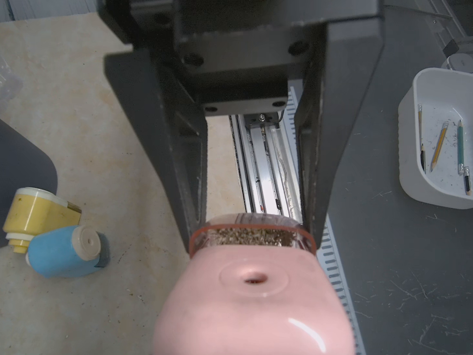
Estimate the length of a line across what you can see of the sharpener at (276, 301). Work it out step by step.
Real size ≈ 4.7 cm
Edges: (166, 301), (339, 301)
Size in pixels = 339 - 166 = 173 px
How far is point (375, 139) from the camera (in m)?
0.421
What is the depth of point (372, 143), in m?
0.419
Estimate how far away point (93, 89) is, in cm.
43.9
